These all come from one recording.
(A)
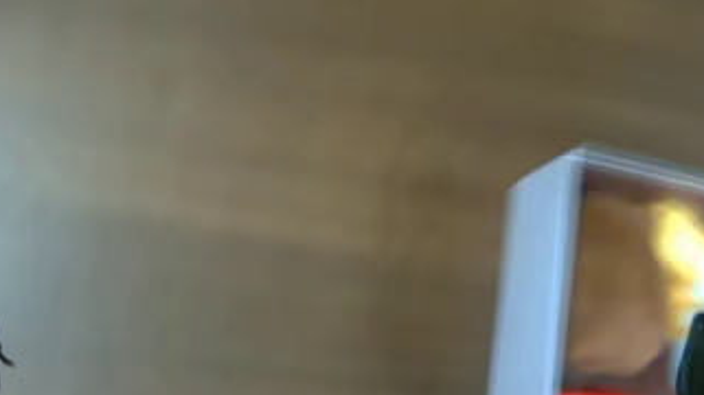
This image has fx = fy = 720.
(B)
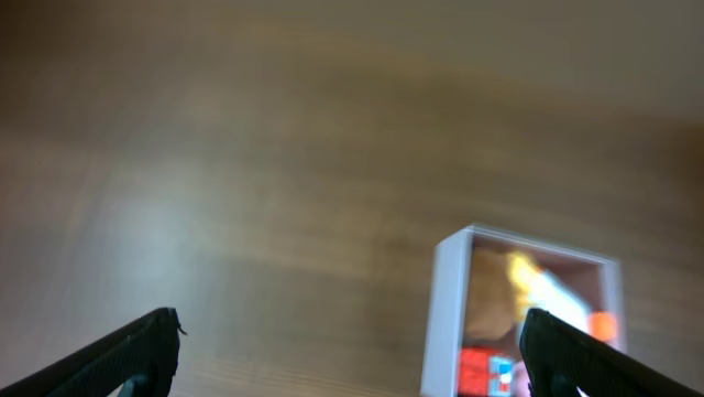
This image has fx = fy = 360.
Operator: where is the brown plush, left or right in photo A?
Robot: right
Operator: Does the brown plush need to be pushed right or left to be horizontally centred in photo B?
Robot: left
